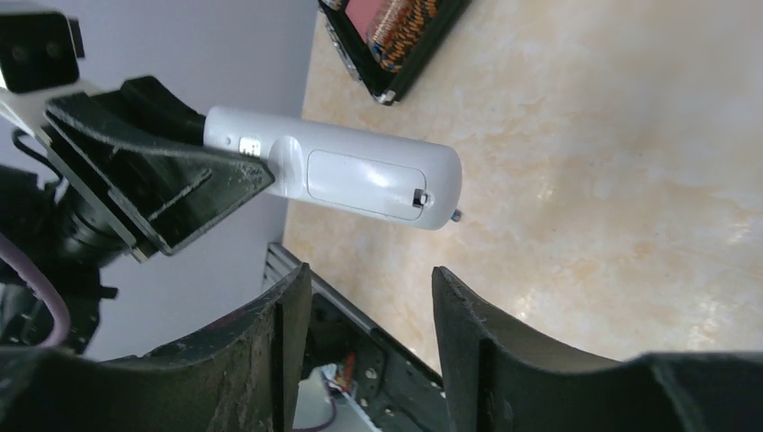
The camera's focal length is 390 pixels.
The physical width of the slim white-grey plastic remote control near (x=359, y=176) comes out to 41 mm.
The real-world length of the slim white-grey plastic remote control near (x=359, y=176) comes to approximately 138 mm.
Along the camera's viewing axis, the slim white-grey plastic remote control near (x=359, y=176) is 191 mm out.
